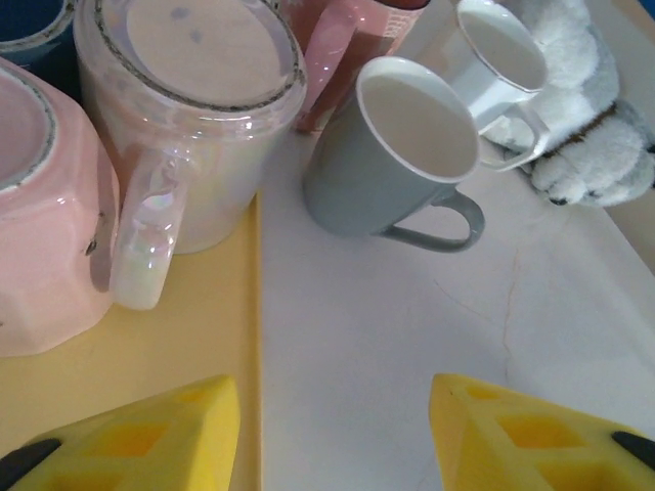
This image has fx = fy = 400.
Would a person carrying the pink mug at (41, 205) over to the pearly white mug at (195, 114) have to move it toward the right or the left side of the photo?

Right.

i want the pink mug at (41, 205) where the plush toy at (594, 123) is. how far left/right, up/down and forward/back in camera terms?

Right: 323 mm, up: 100 mm, forward: 255 mm.

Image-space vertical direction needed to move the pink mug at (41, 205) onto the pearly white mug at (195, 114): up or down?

Up.

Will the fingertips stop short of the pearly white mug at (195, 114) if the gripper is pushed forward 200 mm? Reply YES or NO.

NO.

